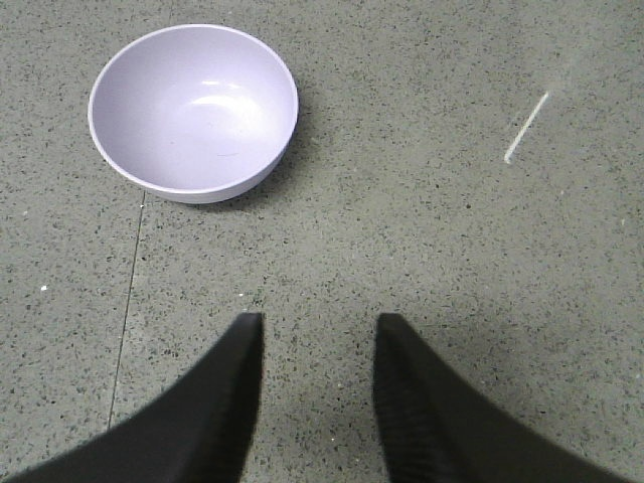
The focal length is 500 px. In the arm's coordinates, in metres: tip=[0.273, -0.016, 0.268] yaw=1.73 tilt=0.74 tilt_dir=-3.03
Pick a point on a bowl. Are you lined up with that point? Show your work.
Bowl: at (193, 108)
Where the gripper would land if it went straight down: (298, 392)
Error right in the picture ≈ -0.083 m
Error up in the picture ≈ 0.202 m
Picture right, in the arm's axes = (cos(yaw), sin(yaw)) = (cos(1.73), sin(1.73)) = (-0.159, 0.987)
Picture up, in the arm's axes = (-sin(yaw), cos(yaw)) = (-0.987, -0.159)
Move = error right * picture right + error up * picture up = -0.083 * (-0.159, 0.987) + 0.202 * (-0.987, -0.159) = (-0.186, -0.114) m
Goal = tip + move = (0.273, -0.016) + (-0.186, -0.114) = (0.087, -0.130) m
Distance to move = sqrt((-0.186)^2 + (-0.114)^2) = 0.218 m
Lined up (within 0.02 m)? 0.218 >= 0.02, so no
